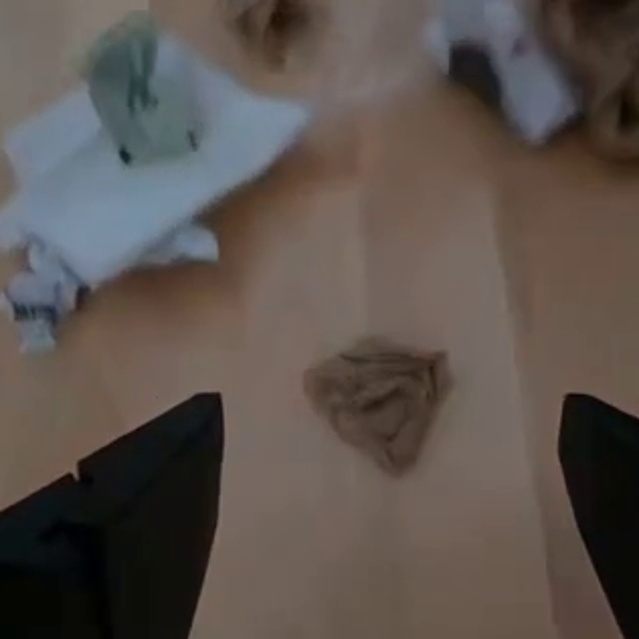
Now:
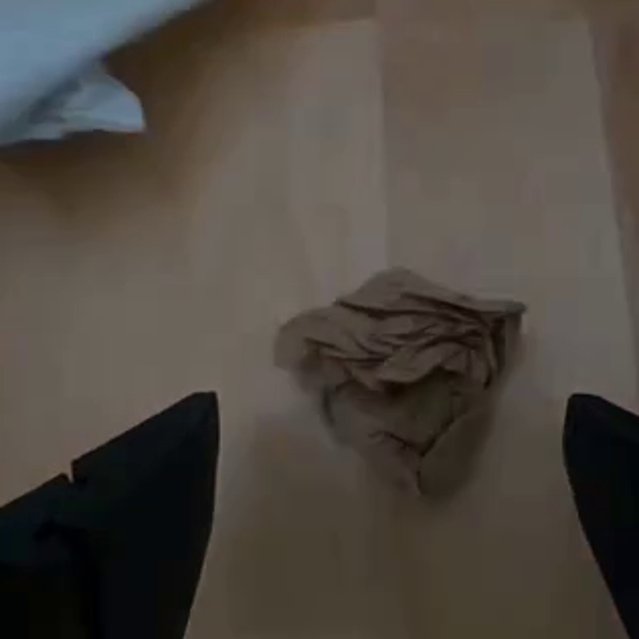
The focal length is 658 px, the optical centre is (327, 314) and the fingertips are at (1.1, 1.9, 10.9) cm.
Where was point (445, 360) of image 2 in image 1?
[400, 385]
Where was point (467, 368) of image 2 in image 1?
[414, 389]
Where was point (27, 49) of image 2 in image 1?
[146, 209]
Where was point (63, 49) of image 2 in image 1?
[172, 209]
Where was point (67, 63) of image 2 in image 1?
[177, 217]
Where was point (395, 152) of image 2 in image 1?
[371, 265]
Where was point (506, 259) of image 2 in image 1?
[438, 326]
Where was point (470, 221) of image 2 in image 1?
[416, 304]
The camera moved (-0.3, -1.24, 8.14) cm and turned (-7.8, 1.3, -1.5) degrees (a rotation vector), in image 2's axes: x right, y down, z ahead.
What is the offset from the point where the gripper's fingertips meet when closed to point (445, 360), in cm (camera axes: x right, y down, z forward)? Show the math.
Match in image 1: (400, 385)
Lens distortion: small
Without the rotation = (400, 385) rotated by (7.8, -1.3, 1.5) degrees = (384, 297)
Disparity in y = 297 - 360 = -63 px
Pixels from centre = 297 - 314 = -17 px
Depth = (focal length · move down - pixels from centre · move ahead) / disparity = (658 · (-1.24) - (-17) · 8.14) / (-63) = (-815.92 - (-138.38)) / (-63) = -677.54 / (-63) = 10.8 cm
Right of the camera = (x - centre x) · depth / focal length = (445 - 327) · 10.8 / 658 = 1.9 cm
Down from the camera = (y - centre y) · depth / focal length = (360 - 314) · 10.8 / 658 = 0.8 cm
From the fingertips = (right, down, depth) - fingertips = (1.9, 0.8, 10.8) - (1.1, 1.9, 10.9) = (0.8, -1.1, -0.1) cm
If I closed now, would that point be between the fingertips? maybe
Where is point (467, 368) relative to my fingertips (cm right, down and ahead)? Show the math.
Match in image 1: (414, 389)
Lens distortion: small
Without the rotation = (414, 389) rotated by (7.8, -1.3, 1.5) degrees = (398, 301)
Disparity in x = 398 - 467 = -69 px
Pixels from centre = 398 - 327 = 71 px
Depth = (focal length · move right - pixels from centre · move ahead) / disparity = (658 · (-0.3) - 71 · 8.14) / (-69) = (-197.4 - 577.94) / (-69) = -775.34 / (-69) = 11.2 cm
Right of the camera = (x - centre x) · depth / focal length = (467 - 327) · 11.2 / 658 = 2.4 cm
Down from the camera = (y - centre y) · depth / focal length = (368 - 314) · 11.2 / 658 = 0.9 cm
From the fingertips = (right, down, depth) - fingertips = (2.4, 0.9, 11.2) - (1.1, 1.9, 10.9) = (1.3, -1.0, 0.3) cm
If I closed now, would that point be between the fingertips? maybe
